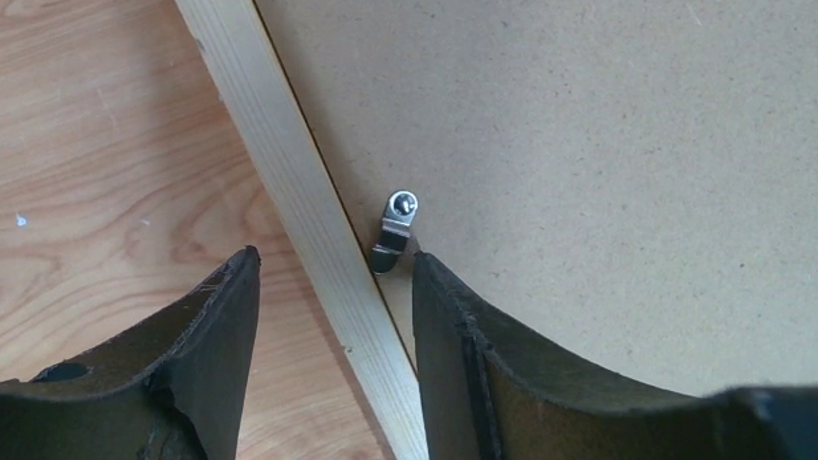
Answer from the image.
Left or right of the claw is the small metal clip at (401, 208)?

Right

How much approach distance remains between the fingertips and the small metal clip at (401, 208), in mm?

14 mm

